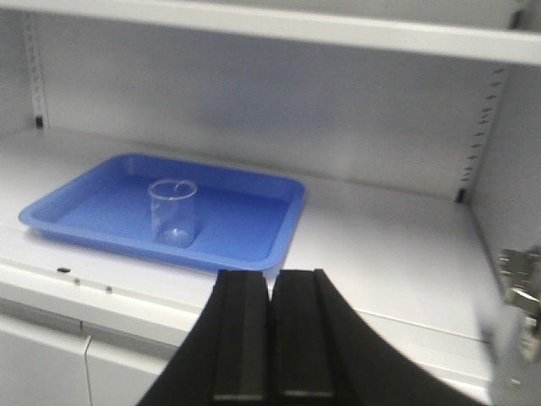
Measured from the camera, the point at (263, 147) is 812 mm away.
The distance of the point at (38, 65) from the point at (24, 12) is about 101 mm.
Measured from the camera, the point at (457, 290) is 497 mm away.
